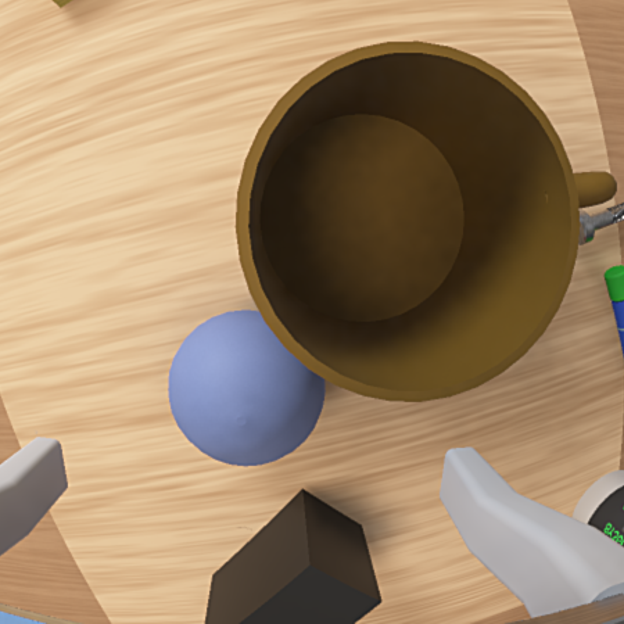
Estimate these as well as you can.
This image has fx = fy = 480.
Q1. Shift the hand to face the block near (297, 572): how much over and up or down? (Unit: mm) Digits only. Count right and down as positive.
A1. 14, 61

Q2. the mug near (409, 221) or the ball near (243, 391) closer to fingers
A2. ball

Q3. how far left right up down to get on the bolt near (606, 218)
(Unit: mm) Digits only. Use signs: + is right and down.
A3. 153, -73

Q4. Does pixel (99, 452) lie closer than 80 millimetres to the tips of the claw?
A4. No

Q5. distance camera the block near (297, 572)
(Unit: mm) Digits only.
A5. 158

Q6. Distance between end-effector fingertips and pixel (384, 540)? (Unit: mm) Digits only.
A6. 139

